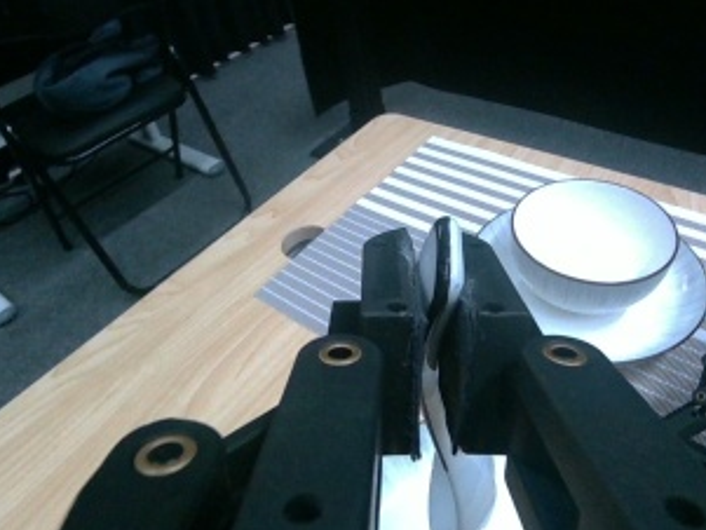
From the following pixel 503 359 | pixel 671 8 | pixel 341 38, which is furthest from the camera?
pixel 341 38

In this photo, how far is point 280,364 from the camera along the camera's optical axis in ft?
1.345

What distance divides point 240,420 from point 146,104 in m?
1.050

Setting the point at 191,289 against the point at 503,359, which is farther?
the point at 191,289

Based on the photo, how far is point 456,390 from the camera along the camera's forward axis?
8.4 cm

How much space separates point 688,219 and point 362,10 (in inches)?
46.01

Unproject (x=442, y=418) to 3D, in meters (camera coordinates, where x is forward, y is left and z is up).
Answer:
(0.098, -0.017, -0.029)

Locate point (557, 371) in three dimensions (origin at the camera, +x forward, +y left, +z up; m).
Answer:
(0.067, -0.027, -0.014)

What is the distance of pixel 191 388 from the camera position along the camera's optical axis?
1.333 feet

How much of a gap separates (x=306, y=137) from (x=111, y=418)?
1.536 meters

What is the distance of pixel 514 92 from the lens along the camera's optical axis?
1.579 meters

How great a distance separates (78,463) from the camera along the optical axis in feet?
1.228

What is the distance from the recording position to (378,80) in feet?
5.060

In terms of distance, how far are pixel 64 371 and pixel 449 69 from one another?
1.548 metres

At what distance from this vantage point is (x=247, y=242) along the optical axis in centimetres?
52.3

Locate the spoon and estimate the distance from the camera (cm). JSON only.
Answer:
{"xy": [446, 249], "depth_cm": 9.3}

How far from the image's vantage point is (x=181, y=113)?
2.091 m

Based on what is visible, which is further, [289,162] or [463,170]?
[289,162]
